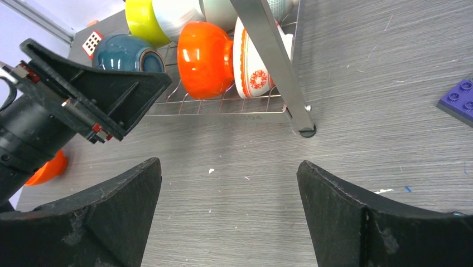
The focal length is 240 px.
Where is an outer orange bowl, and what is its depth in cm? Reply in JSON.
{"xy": [206, 44], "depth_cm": 30.0}
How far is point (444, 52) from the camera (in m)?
0.293
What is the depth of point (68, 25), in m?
0.816
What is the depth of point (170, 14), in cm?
37.3
